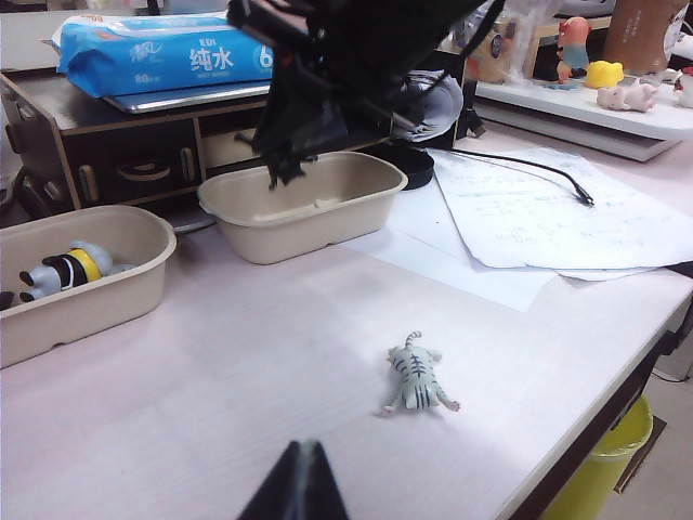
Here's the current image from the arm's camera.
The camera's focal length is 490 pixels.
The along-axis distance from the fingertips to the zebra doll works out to 0.145 m.
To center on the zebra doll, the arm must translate right.
